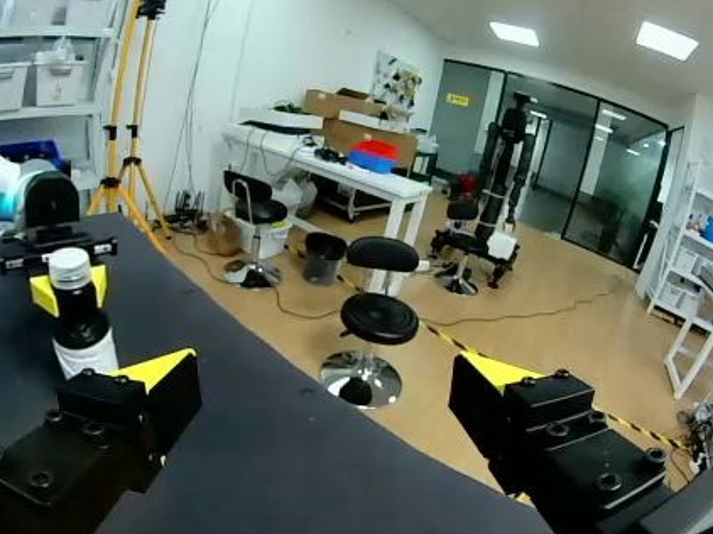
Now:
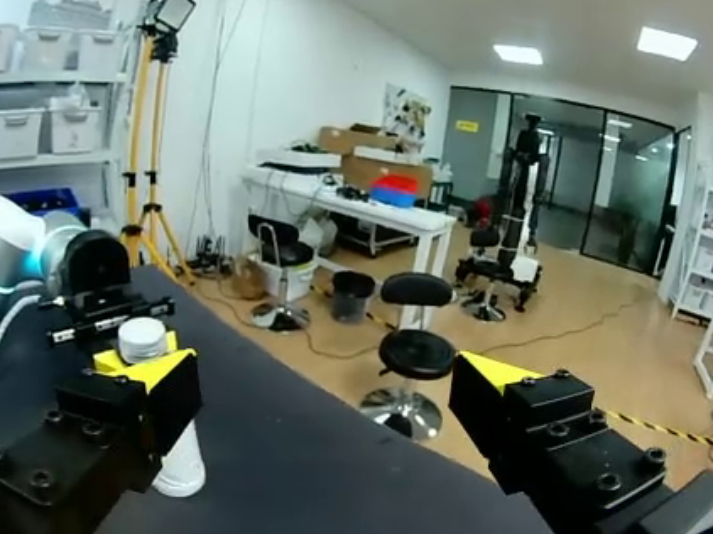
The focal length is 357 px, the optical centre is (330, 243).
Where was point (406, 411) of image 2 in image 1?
[366, 375]
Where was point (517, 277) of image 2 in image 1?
[493, 254]
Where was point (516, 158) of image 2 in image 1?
[501, 134]
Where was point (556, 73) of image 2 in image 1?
[552, 57]
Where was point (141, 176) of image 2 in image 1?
[122, 129]
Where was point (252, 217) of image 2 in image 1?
[228, 172]
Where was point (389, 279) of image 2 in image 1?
[357, 241]
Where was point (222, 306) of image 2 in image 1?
[195, 261]
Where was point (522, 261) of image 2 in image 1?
[500, 237]
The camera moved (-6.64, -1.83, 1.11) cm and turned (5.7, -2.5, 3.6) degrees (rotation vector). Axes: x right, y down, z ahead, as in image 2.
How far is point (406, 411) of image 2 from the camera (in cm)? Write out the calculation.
Match in image 1: (366, 375)
Lens distortion: too large to triangulate
Depth ≈ 138.7 cm
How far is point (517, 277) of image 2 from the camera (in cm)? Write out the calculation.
Match in image 1: (493, 254)
Lens distortion: too large to triangulate
Depth ≈ 250.4 cm
